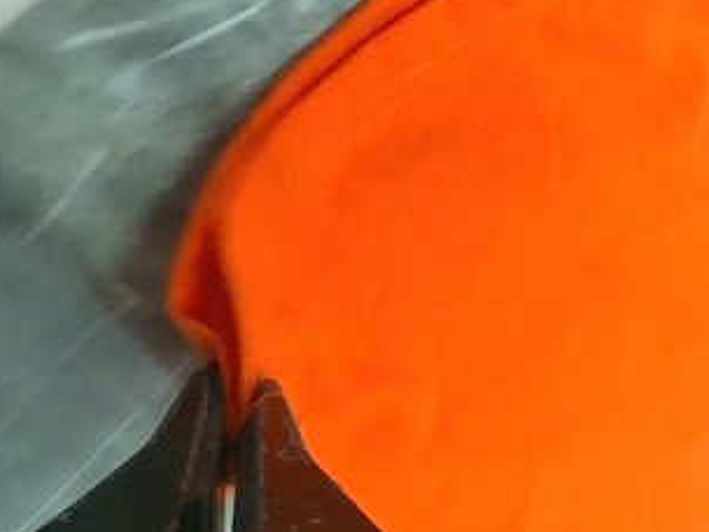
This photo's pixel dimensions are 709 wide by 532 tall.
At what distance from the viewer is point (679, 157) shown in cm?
22.4

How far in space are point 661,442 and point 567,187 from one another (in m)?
0.101

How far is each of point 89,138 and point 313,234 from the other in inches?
1.94

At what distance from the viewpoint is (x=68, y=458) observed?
18.2cm

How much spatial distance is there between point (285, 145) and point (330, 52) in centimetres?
1.9

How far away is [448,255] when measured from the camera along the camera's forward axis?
20.0 centimetres

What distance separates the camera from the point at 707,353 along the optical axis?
0.265 meters

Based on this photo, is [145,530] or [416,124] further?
[416,124]

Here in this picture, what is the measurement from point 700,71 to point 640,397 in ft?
0.297

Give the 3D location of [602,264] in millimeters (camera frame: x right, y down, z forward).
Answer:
(60, 0, 227)

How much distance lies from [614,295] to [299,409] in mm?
89

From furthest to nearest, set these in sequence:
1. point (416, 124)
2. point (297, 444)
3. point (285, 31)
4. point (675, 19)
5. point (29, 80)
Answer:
point (675, 19)
point (416, 124)
point (285, 31)
point (29, 80)
point (297, 444)

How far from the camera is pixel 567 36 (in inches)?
7.55

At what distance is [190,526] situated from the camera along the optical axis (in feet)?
0.279

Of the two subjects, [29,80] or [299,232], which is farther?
[299,232]

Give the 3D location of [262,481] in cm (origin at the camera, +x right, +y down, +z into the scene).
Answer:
(-1.0, 2.3, 9.7)

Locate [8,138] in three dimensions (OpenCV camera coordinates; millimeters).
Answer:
(-55, -20, 143)

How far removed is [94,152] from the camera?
15.2 cm

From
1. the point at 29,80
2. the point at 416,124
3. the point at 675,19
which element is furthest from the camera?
the point at 675,19

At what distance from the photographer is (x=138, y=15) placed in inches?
5.70

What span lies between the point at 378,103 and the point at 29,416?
90mm

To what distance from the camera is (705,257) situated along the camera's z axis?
246 mm

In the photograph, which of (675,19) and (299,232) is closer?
(299,232)
